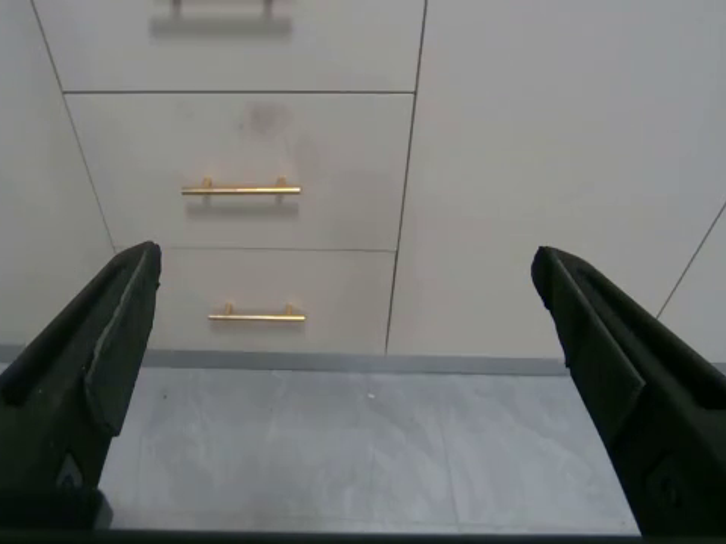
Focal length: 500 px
Input: Which one is more in the foreground, pixel (306, 520) or pixel (495, 58)? Reply in plain English.
Output: Pixel (306, 520) and pixel (495, 58) differ in depth, and the closer of them is pixel (495, 58).
Input: Which one is closer to the lens, pixel (285, 151) or pixel (445, 263), in this image? Reply in plain English.
Output: Out of pixel (285, 151) and pixel (445, 263), closest to the camera is pixel (285, 151).
Input: From this vantage point, how far off is pixel (132, 89)? [metres] Reply in plain English.
Output: Measured from the camera, pixel (132, 89) is 0.539 metres away.
Input: Find the depth of pixel (85, 61). [metres] Reply in plain English.
Output: In this image, the depth of pixel (85, 61) is roughly 0.515 metres.
Input: If I'm looking through this camera, how far away is pixel (649, 64)? [metres] Reply in plain English.
Output: The z-distance from the camera to pixel (649, 64) is 0.569 metres.
Input: What's the spatial distance between pixel (85, 61) and pixel (306, 520)? [metres] Reply in plain English.
Output: In the real scene, pixel (85, 61) and pixel (306, 520) are separated by 0.680 metres, point to point.
Input: How much is the distance from pixel (285, 151) to pixel (649, 64)? [metres] Reply in plain English.
Output: In the real scene, pixel (285, 151) and pixel (649, 64) are separated by 0.414 metres, point to point.
